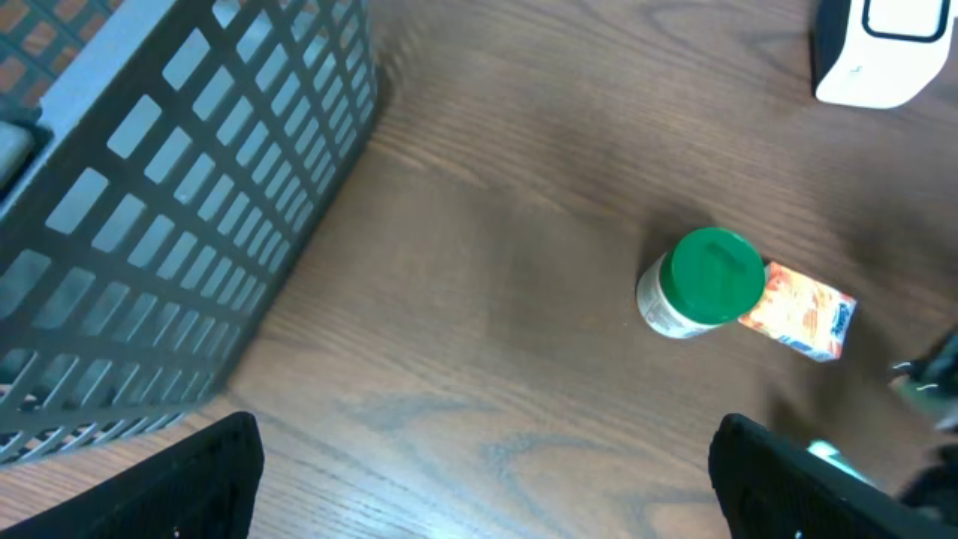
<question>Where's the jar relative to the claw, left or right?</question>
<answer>right</answer>
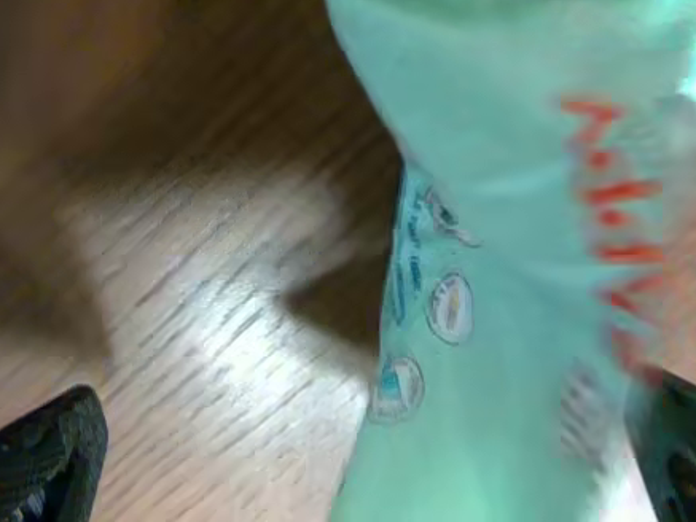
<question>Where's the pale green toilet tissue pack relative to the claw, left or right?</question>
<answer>right</answer>
